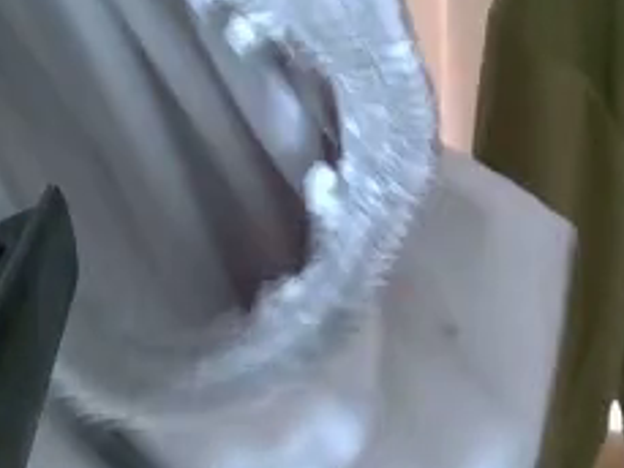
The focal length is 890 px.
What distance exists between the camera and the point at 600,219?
424 mm

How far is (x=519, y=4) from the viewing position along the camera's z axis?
1.161ft

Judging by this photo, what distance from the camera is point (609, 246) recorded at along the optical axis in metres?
0.43

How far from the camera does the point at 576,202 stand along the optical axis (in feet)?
1.36
